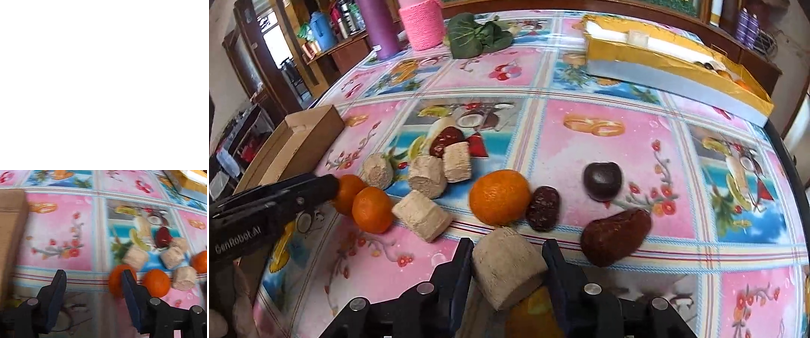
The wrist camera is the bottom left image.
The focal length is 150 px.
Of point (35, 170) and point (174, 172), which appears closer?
point (35, 170)

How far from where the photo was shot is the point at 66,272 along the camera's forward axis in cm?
15.4

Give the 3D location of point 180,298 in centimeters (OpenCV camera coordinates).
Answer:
(9.7, 5.8, 16.2)

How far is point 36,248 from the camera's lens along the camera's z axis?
0.524 ft

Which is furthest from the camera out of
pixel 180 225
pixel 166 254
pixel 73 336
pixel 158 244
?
pixel 180 225

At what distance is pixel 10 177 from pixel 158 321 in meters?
0.323

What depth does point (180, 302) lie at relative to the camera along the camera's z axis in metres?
0.159

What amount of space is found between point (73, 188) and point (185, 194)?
0.852ft

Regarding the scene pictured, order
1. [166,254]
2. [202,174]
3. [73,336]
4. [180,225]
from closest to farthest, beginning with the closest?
[73,336] < [166,254] < [180,225] < [202,174]

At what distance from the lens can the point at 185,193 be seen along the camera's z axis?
0.288 metres

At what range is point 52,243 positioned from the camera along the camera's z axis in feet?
0.551

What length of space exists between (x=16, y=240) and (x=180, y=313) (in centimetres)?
16.3

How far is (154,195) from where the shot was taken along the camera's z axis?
0.264 meters

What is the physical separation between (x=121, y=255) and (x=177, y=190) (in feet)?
0.822

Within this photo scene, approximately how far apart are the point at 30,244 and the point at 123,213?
141mm

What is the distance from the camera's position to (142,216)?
0.731ft

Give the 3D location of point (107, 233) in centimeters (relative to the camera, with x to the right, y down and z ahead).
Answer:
(0.5, -2.7, 19.2)

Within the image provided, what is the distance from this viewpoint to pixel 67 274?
6.01 inches

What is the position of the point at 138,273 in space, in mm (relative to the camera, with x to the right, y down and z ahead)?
(42, 23, 170)

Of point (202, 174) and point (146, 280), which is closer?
point (146, 280)

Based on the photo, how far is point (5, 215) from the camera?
0.168 m

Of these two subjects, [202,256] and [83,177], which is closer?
[202,256]

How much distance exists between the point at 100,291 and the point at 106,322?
0.109ft
